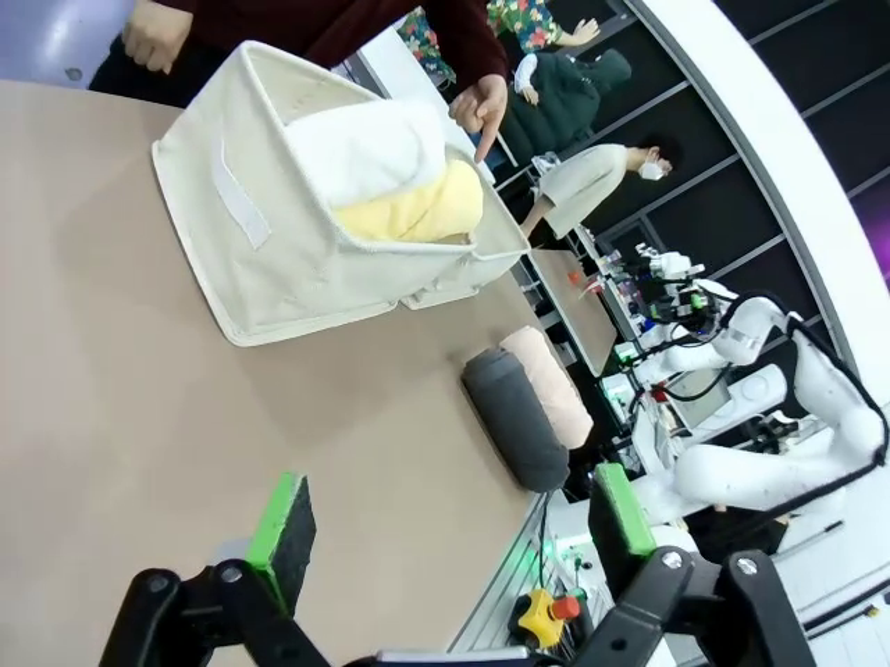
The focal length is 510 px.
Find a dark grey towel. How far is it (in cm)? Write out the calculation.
Location: (498, 388)
Endpoints: (480, 355), (552, 488)
Span in pixels = sqrt((552 - 480)**2 + (488 - 355)**2) = 151 px
Real span ~ 20.2 cm
Distance from the camera = focal length * real span / span in pixels = 510 * 20.2 / 151 = 68.2 cm
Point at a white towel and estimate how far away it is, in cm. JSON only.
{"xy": [376, 149], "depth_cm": 39.7}
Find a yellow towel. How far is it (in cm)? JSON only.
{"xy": [440, 209], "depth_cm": 50.5}
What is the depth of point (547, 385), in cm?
80.2
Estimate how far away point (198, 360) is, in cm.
33.9
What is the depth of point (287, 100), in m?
0.448
